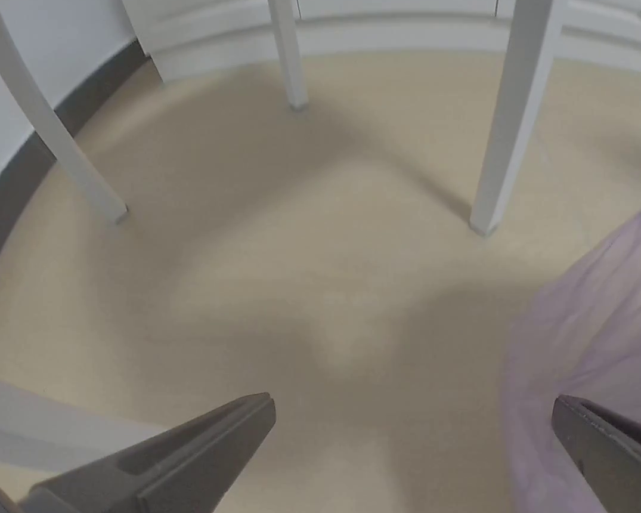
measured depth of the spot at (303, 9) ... 53 centimetres.
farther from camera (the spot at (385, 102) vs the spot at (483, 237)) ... The spot at (385, 102).
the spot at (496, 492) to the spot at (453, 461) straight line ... 4 centimetres.
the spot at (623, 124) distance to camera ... 33 centimetres.
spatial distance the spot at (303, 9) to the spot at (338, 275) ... 57 centimetres.
